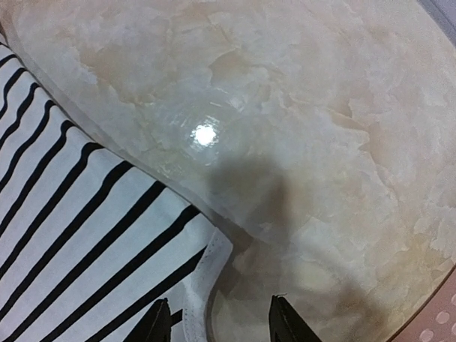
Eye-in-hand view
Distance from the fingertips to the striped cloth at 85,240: 3.1 inches.
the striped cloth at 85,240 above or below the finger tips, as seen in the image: Above.
